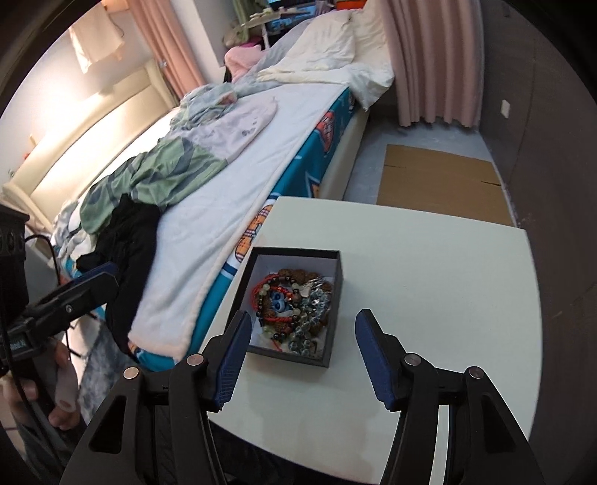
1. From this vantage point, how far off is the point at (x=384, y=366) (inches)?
Approximately 2.8 inches.
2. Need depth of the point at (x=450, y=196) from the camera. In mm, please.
Looks like 868 millimetres.
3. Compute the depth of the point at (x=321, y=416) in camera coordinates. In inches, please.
Looks like 7.7 inches.
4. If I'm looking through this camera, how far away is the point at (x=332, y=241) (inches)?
Estimated at 12.7 inches.
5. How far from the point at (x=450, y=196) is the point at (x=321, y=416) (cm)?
Roughly 104.1 centimetres.
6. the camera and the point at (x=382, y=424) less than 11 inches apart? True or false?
true
